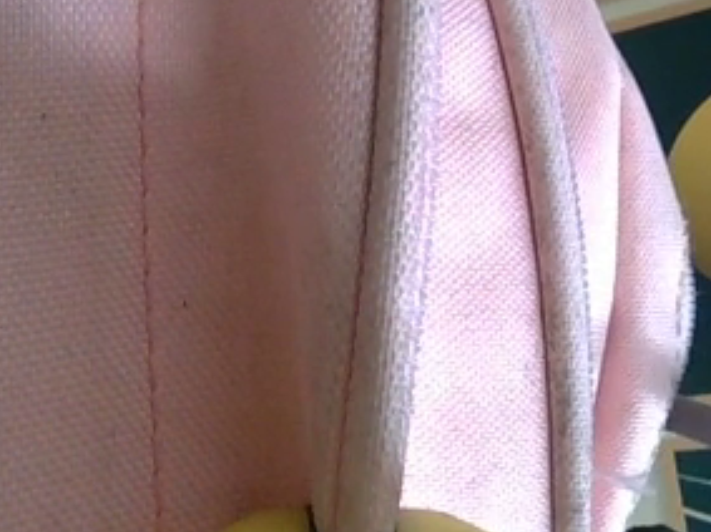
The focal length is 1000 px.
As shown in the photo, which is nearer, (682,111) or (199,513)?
(199,513)

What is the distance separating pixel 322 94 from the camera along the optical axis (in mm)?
87

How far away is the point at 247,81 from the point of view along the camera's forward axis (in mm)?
93

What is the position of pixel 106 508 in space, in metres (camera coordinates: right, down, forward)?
(-0.022, 0.021, 0.089)

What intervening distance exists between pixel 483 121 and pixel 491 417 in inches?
1.30

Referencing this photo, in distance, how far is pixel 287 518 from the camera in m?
0.09

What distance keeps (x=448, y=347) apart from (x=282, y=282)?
2.4 cm

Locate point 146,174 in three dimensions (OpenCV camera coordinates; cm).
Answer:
(-2.0, -0.9, 9.4)

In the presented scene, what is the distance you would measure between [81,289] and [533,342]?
54 millimetres

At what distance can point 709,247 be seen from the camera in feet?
2.63

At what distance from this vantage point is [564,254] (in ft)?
0.38

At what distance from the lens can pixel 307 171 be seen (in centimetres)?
8.8

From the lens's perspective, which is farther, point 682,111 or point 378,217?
point 682,111

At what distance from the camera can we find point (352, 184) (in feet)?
0.28

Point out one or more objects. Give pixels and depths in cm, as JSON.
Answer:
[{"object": "large soft pink fabric backpack", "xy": [234, 101], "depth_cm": 9.4}]

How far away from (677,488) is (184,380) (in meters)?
0.78

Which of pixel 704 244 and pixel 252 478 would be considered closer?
pixel 252 478

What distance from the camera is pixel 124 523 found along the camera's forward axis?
9.0 centimetres
